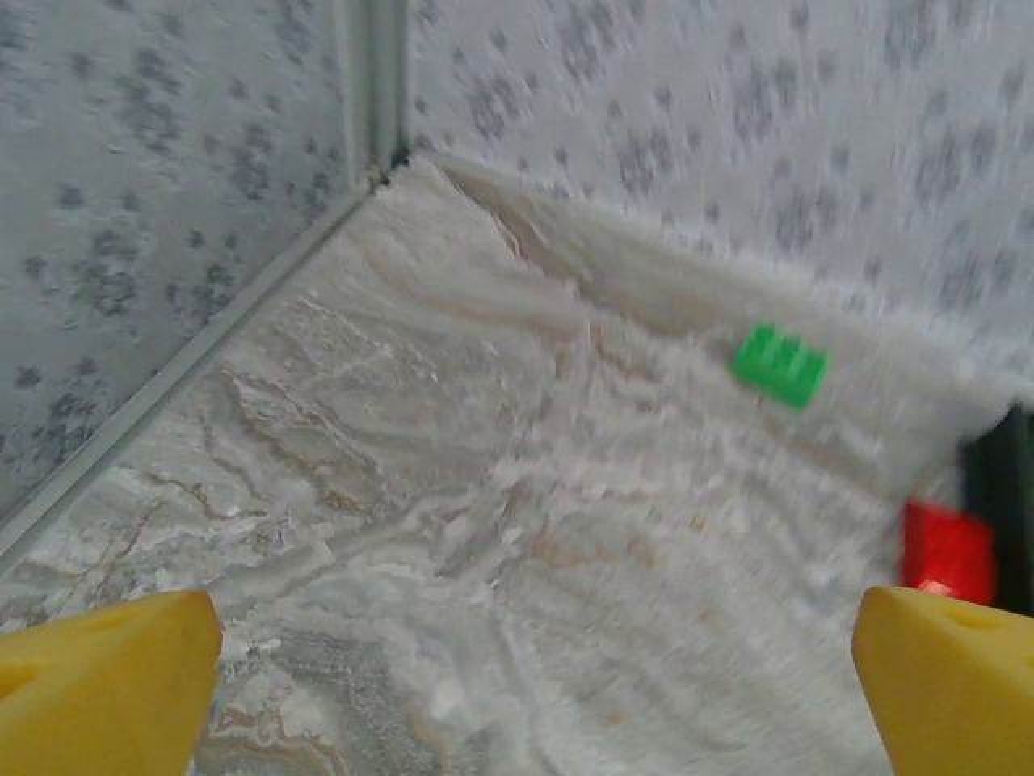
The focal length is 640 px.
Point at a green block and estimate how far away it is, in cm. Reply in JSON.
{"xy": [779, 364], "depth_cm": 36.0}
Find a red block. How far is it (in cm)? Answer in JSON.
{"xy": [945, 550], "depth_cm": 29.5}
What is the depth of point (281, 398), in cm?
32.0
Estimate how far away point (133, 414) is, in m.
0.331
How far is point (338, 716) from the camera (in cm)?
23.8
